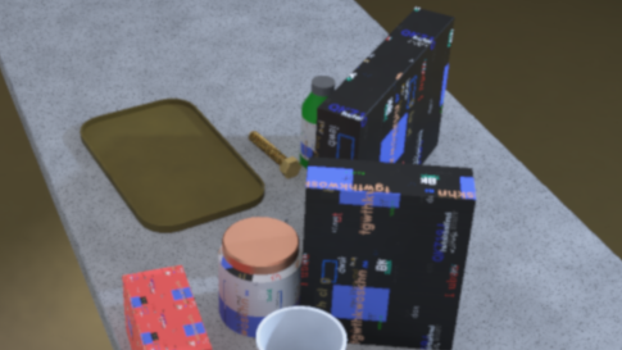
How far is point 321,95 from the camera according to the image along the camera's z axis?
136.3 centimetres

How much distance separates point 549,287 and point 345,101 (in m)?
0.317

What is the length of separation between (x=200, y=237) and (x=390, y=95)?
28.3 cm

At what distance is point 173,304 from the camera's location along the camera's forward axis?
109.2 cm

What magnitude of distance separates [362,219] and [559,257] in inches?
13.37

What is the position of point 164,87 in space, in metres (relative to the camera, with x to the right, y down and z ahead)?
(-0.212, -0.126, 1.572)

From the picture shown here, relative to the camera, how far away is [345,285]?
1119 millimetres

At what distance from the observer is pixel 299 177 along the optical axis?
1407mm

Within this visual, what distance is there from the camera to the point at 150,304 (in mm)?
1091

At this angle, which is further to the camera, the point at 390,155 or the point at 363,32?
the point at 363,32

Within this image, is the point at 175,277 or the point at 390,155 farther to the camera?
the point at 390,155

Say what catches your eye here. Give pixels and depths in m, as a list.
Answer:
- jar [258,272]: 1.111 m
- box [167,340]: 1.051 m
- tray [171,166]: 1.410 m

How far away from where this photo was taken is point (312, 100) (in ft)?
4.500

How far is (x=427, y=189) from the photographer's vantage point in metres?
1.057

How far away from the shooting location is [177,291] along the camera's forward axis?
1.108m

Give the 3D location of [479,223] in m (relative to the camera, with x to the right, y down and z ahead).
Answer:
(0.205, 0.059, 1.346)

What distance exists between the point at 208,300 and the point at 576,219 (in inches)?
18.59
